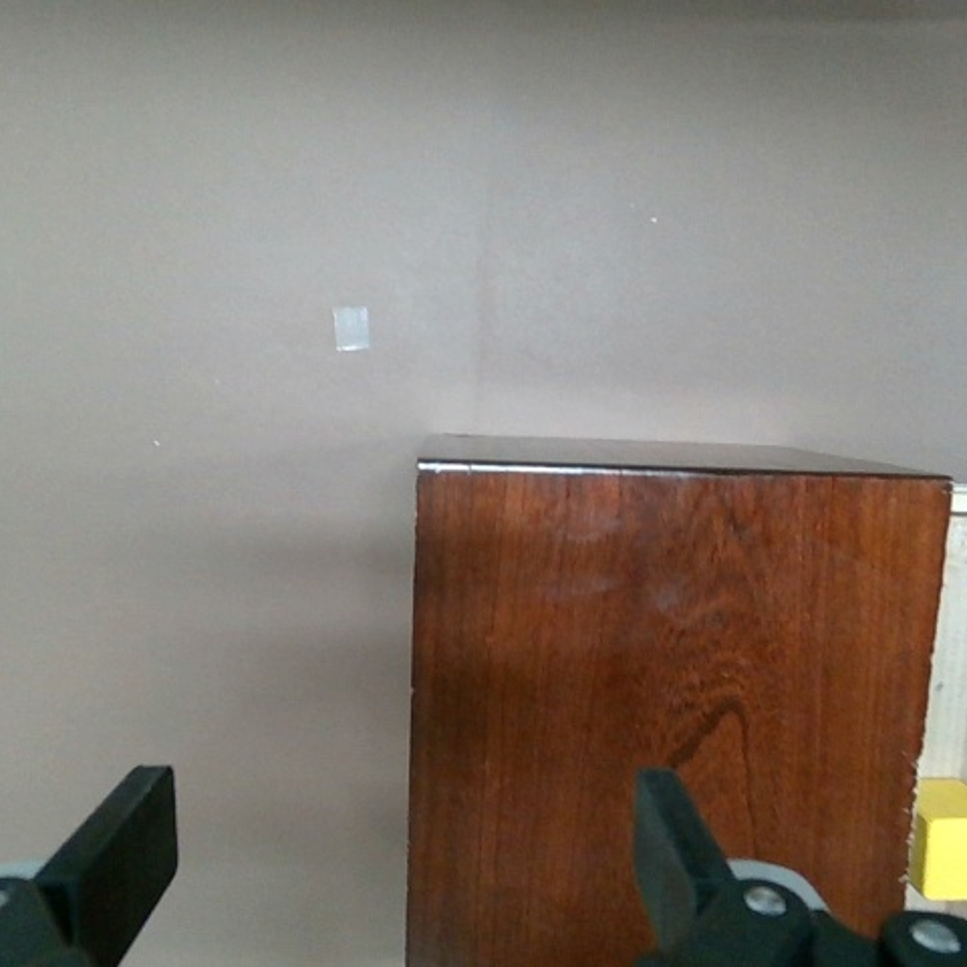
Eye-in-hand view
<question>What left-right shift would put the TCP in line with the yellow block in cm?</question>
<answer>It's 29.5 cm to the right.</answer>
<question>The yellow block: how far in front of the fingers, along the direction the hand points in cm?</question>
<answer>Something like 25.9 cm.</answer>
